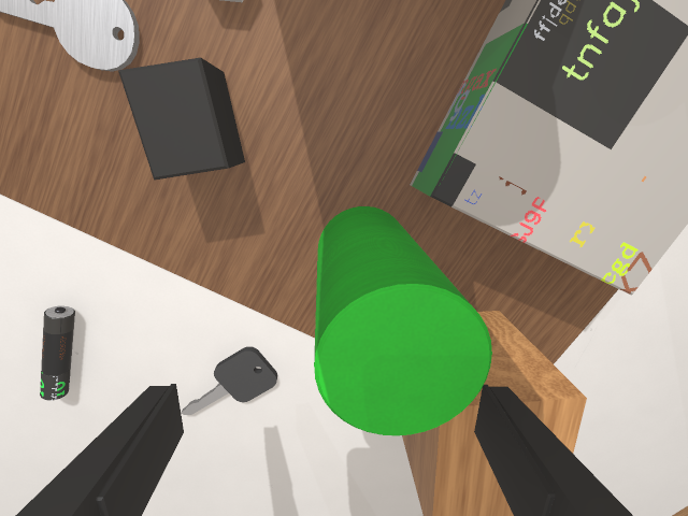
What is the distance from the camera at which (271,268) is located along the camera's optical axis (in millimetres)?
156

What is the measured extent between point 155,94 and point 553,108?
0.122 m

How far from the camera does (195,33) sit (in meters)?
0.125

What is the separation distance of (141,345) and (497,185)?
16.7cm

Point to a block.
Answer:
(183,117)

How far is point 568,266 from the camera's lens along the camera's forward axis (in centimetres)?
16.4

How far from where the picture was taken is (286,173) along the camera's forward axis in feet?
0.468

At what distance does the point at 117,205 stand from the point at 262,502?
179 mm

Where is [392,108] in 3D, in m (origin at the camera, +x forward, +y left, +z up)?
(0.137, -0.019, 0.058)

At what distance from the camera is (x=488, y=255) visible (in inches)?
6.30

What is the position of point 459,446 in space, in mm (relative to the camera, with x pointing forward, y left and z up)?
(117, -38, -63)

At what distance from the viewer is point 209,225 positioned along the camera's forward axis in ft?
0.485

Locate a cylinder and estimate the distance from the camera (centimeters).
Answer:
(391,329), 7.3 centimeters

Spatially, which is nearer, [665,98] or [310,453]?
[665,98]

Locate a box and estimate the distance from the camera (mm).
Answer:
[574, 133], 114 mm

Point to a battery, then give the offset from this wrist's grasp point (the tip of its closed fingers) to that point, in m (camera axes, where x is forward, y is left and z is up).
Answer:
(56, 352), offset (0.054, 0.121, 0.001)

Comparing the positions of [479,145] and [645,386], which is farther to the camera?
[645,386]

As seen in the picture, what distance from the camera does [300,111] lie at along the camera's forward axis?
0.444 ft

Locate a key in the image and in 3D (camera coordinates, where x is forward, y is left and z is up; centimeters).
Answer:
(238, 378), at (17.0, 5.1, -5.8)

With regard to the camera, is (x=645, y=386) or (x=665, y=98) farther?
(x=645, y=386)

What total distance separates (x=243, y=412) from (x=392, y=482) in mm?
97

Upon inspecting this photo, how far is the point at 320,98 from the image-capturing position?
134 millimetres
